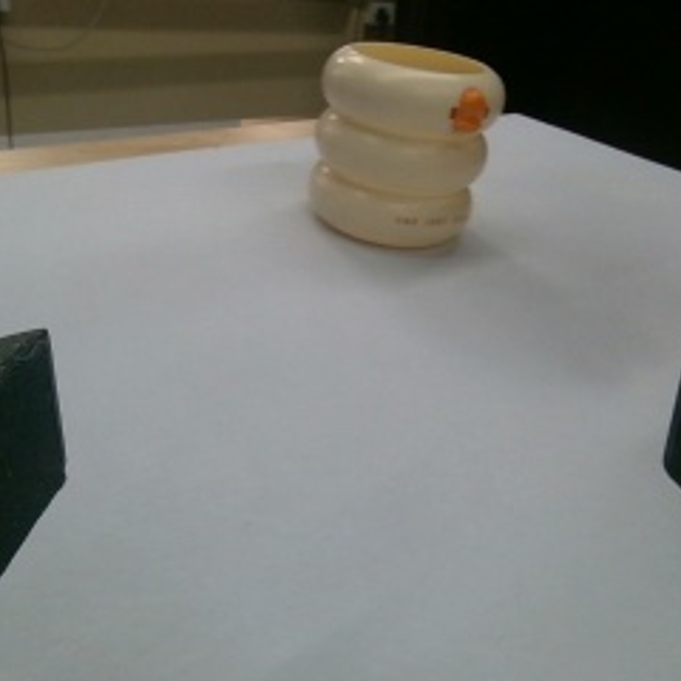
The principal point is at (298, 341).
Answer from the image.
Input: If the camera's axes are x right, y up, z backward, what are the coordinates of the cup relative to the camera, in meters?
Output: (0.060, 0.125, -0.316)
